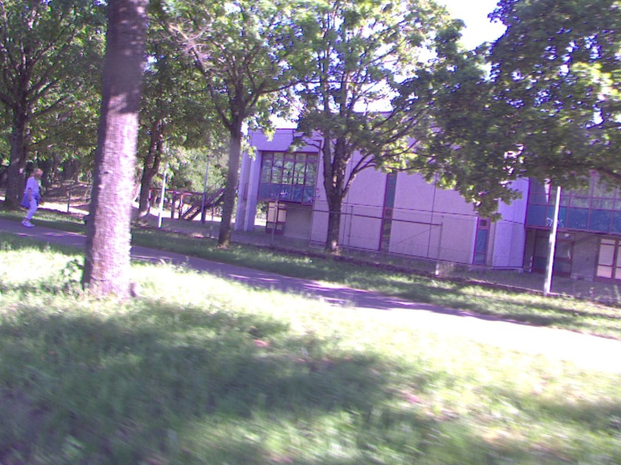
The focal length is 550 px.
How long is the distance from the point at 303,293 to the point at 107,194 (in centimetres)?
328

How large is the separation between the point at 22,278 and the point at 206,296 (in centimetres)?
232

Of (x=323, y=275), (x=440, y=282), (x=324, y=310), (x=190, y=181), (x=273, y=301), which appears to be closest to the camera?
(x=324, y=310)

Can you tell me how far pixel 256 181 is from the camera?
44.4 metres

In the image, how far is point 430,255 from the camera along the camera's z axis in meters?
29.1

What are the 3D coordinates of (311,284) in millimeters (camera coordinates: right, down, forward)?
(44, 989, 10859)

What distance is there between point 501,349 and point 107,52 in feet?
18.5

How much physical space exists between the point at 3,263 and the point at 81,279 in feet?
10.2

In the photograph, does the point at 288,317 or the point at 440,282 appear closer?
the point at 288,317

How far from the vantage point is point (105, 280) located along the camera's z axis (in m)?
6.62

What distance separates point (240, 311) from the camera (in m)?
6.98

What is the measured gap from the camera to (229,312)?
710 centimetres

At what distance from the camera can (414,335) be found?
6.78 m

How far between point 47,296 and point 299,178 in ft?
117

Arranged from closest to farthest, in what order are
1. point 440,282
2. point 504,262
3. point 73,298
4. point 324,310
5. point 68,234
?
point 73,298 < point 324,310 < point 440,282 < point 68,234 < point 504,262

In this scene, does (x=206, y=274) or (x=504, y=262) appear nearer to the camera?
(x=206, y=274)

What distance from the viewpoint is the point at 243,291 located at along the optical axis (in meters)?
8.47

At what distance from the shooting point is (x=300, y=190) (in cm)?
4190

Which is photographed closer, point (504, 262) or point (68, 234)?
point (68, 234)

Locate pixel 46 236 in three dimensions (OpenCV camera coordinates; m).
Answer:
(-6.78, 0.10, 15.05)

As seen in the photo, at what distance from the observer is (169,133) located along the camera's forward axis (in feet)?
94.4

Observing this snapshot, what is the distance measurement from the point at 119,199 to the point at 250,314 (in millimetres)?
2003

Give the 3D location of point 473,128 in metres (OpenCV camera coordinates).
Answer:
(3.80, -2.34, 12.60)
